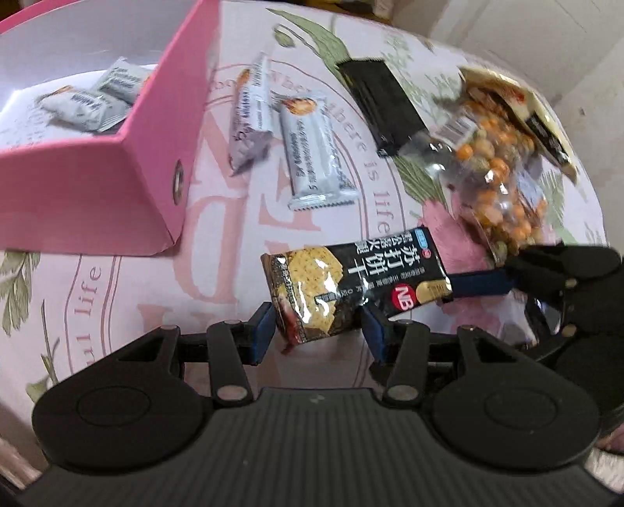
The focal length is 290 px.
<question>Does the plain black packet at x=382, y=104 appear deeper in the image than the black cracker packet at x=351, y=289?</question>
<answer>yes</answer>
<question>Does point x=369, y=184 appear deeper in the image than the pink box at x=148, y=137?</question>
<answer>yes</answer>
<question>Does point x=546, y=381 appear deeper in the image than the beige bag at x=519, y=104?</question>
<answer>no</answer>
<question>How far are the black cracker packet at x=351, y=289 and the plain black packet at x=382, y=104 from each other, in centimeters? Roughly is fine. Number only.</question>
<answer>18</answer>
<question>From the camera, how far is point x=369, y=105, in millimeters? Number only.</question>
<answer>246</answer>
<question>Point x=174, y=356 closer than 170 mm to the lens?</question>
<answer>yes</answer>
